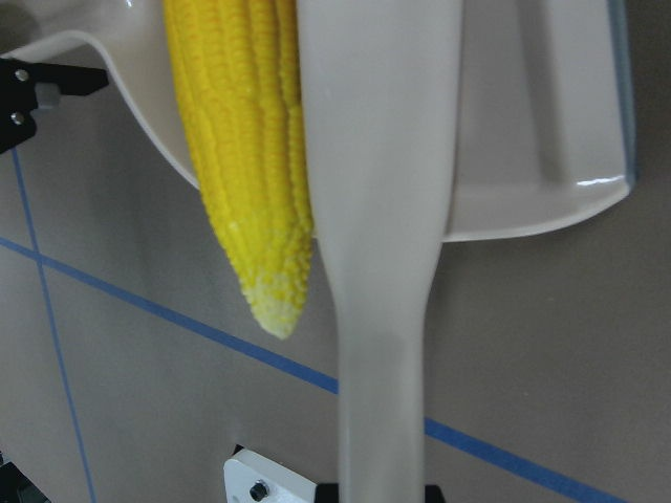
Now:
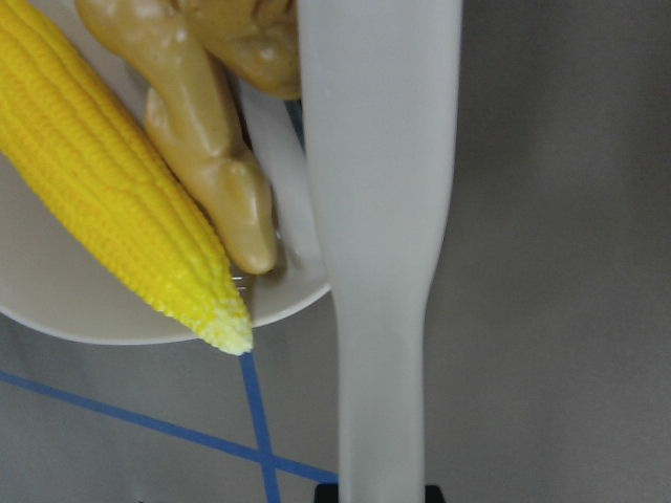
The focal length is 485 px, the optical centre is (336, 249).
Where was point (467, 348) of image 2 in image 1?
out of view
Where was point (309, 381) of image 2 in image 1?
[507, 334]
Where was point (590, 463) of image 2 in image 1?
out of view
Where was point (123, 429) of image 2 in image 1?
[240, 362]
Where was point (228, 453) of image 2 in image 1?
hidden
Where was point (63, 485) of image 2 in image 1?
[155, 415]
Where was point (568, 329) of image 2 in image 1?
out of view
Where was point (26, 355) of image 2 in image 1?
[147, 269]
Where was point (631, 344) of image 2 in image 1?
out of view
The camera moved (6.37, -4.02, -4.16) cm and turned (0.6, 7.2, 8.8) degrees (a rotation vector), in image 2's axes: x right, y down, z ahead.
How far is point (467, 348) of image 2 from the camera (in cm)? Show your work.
Same point in image 1: out of view, so can't triangulate
Estimated depth ≈ 20.3 cm
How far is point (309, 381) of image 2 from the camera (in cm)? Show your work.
Same point in image 1: (507, 334)
Lens distortion: small
With the camera's turn undone = (507, 334) rotated by (-0.6, -7.2, -8.8) degrees = (452, 314)
Parallax in x = 452 - 309 = 143 px
Pixels from centre = 452 - 336 = 116 px
Depth = (focal length × move right - pixels from centre × move ahead) / parallax = (485 × 6.37 - 116 × (-4.16)) / 143 = (3089.45 - (-482.56)) / 143 = 3572.01 / 143 = 25.0 cm
